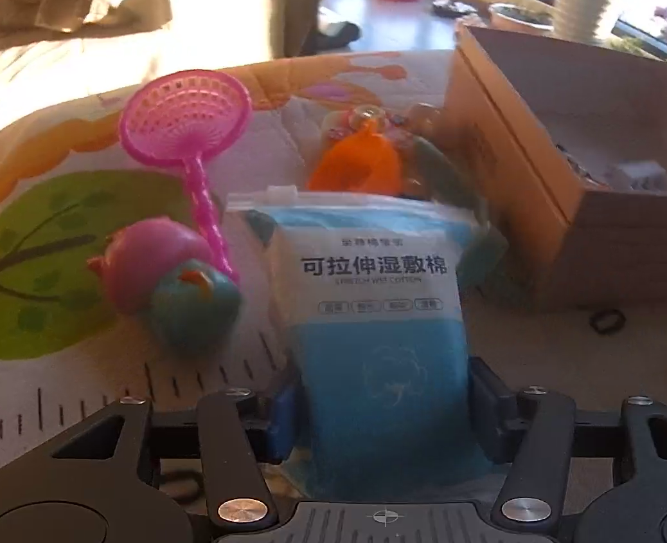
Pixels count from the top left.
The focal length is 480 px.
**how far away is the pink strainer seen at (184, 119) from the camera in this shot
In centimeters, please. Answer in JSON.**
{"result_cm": 25.4}

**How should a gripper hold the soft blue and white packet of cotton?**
Grip it gently but firmly by its sides so the soft packet isn't crushed or dropped.

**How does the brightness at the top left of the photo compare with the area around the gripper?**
The top left is brightly lit and washed out, while the area around the gripper is darker.

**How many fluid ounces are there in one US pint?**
16 fluid ounces

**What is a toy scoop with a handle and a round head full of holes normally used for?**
Scooping things out of water

